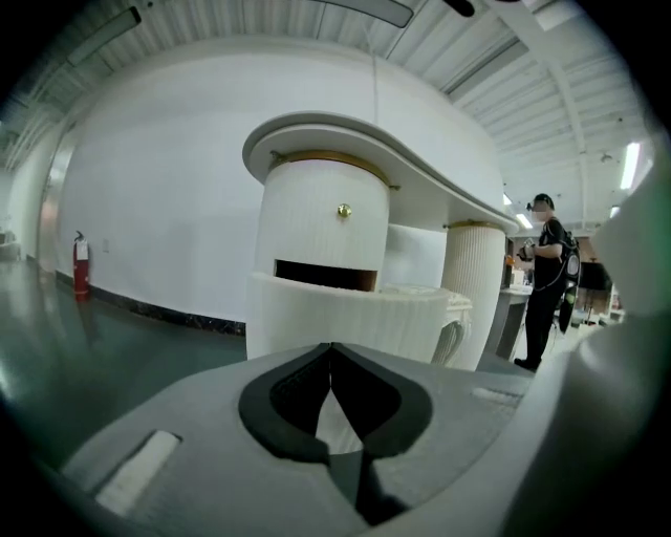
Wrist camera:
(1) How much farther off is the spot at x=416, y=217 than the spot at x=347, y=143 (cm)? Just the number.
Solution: 39.0
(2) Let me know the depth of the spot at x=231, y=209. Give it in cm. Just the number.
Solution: 70.5
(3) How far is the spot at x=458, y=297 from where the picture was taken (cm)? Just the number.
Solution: 46.7
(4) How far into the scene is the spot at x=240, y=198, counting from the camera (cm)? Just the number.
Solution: 71.2
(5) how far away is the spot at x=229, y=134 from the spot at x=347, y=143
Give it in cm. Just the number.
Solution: 88.7
